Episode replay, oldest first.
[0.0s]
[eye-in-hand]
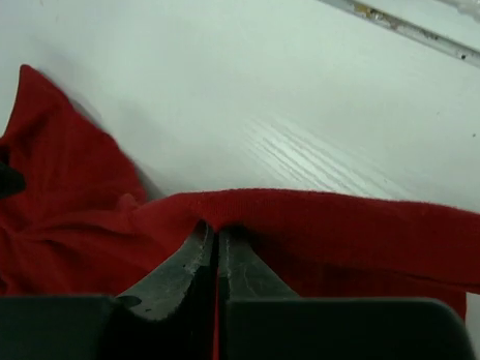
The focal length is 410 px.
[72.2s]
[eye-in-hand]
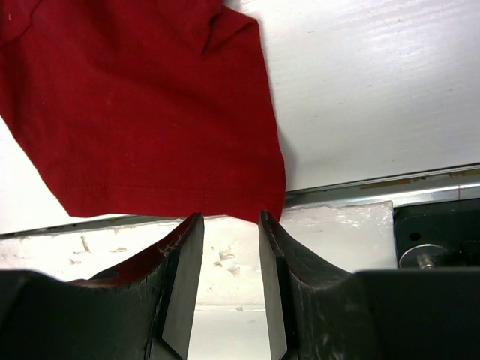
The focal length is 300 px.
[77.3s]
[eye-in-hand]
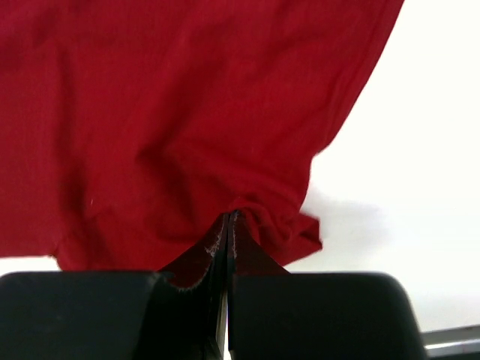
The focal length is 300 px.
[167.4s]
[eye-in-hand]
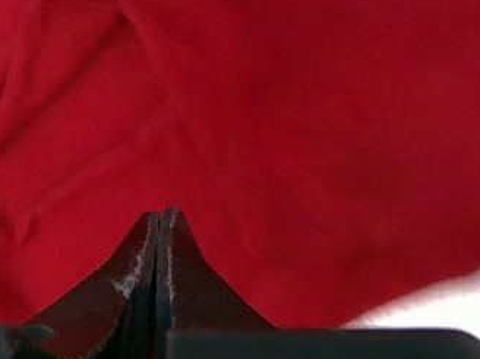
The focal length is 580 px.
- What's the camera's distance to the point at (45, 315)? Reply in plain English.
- I'd say 0.081 m.
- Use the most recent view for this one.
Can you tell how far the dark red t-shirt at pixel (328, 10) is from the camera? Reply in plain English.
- 0.192 m or so.
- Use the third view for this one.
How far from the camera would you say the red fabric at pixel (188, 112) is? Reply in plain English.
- Depth: 0.178 m.
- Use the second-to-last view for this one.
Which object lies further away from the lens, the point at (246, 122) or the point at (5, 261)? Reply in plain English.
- The point at (5, 261) sits farther back.
